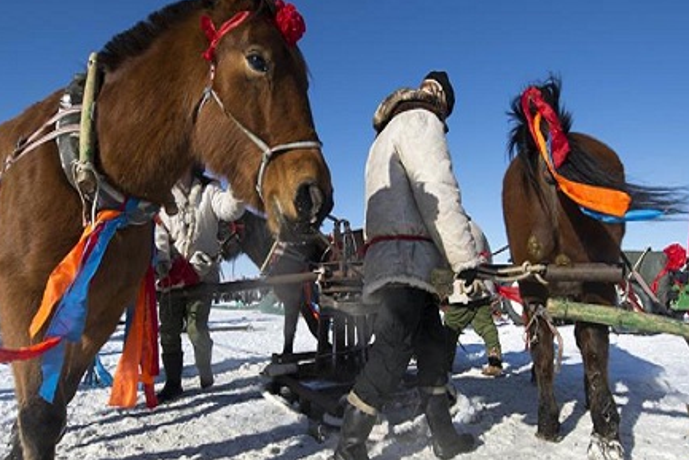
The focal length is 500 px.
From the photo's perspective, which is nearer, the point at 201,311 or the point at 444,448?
the point at 444,448

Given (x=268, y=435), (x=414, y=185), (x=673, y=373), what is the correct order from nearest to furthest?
(x=414, y=185) < (x=268, y=435) < (x=673, y=373)

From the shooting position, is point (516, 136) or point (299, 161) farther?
point (516, 136)

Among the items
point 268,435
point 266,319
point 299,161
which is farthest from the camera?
point 266,319

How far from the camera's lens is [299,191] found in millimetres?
2034

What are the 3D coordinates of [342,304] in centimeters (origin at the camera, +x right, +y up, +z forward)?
(-1, -61, 402)

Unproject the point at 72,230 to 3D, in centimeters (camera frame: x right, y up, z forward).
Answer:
(-124, 0, 236)

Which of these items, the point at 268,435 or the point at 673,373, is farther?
the point at 673,373

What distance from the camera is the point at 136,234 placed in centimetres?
267

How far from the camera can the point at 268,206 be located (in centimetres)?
218

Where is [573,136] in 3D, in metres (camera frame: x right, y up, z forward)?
(1.83, 0.74, 3.94)

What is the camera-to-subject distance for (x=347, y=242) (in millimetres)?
5212

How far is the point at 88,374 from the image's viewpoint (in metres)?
5.86

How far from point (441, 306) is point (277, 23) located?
256cm

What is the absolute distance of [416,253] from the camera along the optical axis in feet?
10.0

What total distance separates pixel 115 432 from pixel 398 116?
129 inches

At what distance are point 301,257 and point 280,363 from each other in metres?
1.46

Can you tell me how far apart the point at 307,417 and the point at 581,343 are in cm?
226

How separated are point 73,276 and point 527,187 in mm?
3148

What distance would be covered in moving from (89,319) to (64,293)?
498 mm

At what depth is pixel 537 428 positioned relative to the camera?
3789 mm

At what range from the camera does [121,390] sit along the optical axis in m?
3.36

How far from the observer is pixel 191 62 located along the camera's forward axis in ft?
7.97
